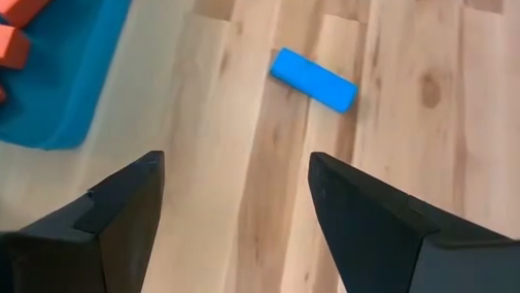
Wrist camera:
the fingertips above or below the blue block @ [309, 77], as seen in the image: Below.
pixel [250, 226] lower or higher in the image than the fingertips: Lower.
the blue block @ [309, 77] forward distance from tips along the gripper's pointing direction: 19.0 centimeters.
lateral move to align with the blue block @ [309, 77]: 7.5 centimeters to the right.
